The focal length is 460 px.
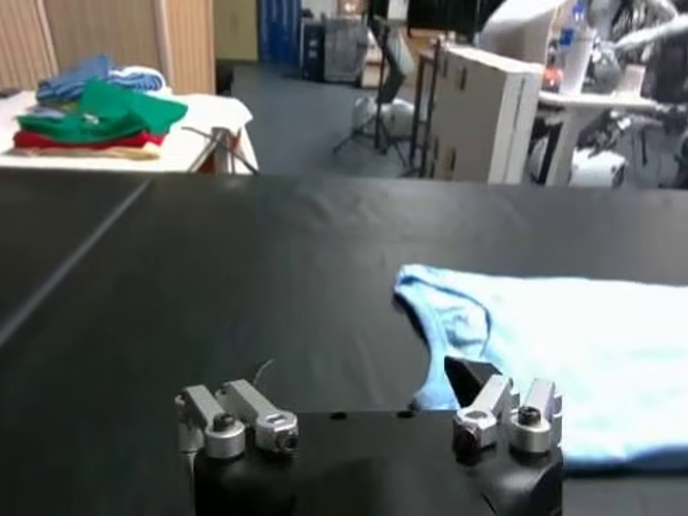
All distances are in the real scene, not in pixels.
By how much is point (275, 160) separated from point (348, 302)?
9.568ft

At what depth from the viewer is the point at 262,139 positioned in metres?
3.639

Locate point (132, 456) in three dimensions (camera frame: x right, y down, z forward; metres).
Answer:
(-0.131, 0.123, 0.283)

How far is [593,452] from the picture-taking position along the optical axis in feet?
0.928

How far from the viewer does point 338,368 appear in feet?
1.184

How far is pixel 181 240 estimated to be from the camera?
52.4cm

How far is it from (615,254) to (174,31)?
205.0 centimetres

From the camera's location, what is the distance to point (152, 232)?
537mm

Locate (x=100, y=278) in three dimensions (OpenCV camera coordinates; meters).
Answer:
(-0.241, 0.020, 0.452)

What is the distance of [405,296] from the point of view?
0.439 m

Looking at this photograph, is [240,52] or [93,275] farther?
[240,52]

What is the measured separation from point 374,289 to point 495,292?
0.377ft

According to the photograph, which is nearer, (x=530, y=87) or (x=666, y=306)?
(x=666, y=306)

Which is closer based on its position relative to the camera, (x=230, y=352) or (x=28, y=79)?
(x=230, y=352)

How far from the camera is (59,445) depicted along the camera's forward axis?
0.287m

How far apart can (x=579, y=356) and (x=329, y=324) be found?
0.663 ft

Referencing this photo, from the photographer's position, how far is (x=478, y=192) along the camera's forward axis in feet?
2.263

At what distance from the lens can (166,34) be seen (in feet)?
6.312

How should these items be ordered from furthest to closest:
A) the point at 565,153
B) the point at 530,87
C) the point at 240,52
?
the point at 240,52 → the point at 565,153 → the point at 530,87

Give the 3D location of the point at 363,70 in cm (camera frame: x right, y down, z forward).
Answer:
(24.1, -229.0, 563.8)

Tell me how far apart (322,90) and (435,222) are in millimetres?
5257

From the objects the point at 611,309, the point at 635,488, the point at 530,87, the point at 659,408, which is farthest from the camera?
the point at 530,87

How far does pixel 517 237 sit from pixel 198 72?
2185mm
